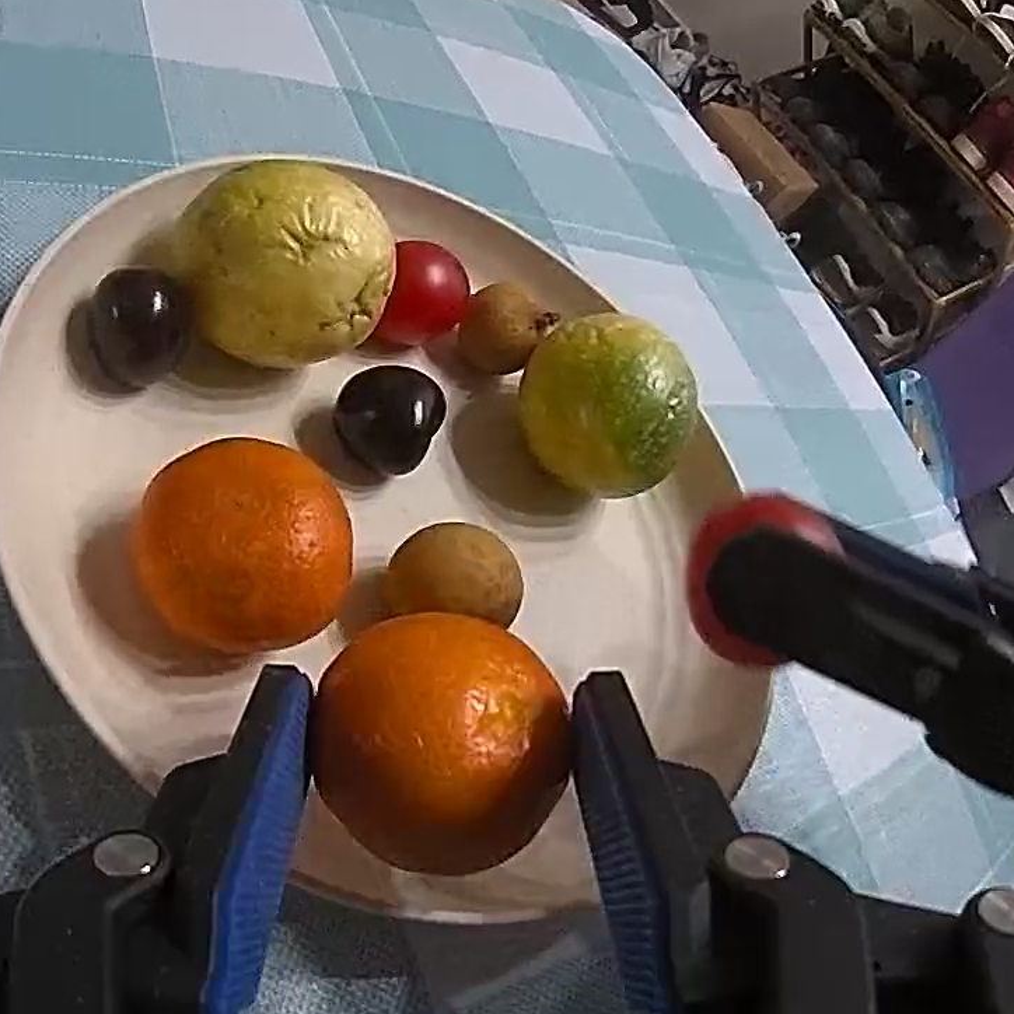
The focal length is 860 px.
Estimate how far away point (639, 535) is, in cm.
24.4
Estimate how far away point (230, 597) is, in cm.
14.2
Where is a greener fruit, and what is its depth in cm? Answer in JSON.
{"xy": [282, 251], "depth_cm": 17.4}
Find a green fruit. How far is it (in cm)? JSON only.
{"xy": [608, 397], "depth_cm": 20.6}
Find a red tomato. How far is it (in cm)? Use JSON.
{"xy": [430, 296], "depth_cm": 22.2}
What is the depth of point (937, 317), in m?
1.422
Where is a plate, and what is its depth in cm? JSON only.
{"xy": [72, 454], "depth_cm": 16.7}
